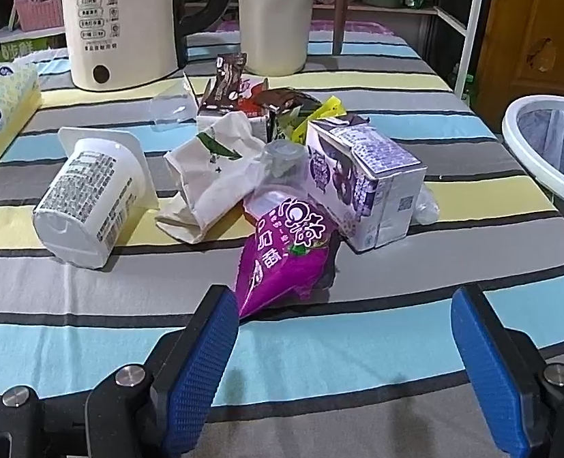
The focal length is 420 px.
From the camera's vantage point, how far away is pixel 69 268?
22.9 centimetres

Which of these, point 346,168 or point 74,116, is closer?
point 346,168

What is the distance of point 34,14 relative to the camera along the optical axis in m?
0.909

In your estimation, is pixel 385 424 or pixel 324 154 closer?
pixel 385 424

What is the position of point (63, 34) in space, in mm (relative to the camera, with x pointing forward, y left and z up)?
(985, 648, 521)

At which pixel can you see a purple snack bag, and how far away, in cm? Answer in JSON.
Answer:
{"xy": [284, 257], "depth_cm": 19.1}

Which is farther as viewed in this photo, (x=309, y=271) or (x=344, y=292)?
(x=344, y=292)

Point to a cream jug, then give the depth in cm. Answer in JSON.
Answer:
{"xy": [278, 11], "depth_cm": 38.0}

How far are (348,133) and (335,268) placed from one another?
76 millimetres

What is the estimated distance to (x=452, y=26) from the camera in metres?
1.075

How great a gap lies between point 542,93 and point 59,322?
1543 mm

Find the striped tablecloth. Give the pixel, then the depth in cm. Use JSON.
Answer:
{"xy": [11, 318], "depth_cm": 19.8}

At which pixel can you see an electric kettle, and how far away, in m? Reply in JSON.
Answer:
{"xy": [121, 5], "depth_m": 0.355}

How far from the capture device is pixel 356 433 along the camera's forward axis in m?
0.160

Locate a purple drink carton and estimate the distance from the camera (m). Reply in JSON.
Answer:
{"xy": [363, 182], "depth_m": 0.213}

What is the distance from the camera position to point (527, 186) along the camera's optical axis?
28.7 cm

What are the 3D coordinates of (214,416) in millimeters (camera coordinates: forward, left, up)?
(168, 31, -81)

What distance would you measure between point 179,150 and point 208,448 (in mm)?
153

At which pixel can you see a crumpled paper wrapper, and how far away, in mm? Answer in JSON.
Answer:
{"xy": [212, 174], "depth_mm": 242}

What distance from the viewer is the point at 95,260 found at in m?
0.219

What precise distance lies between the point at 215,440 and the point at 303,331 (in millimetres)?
69

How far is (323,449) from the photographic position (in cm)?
15.5

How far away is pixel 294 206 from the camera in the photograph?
0.204 m
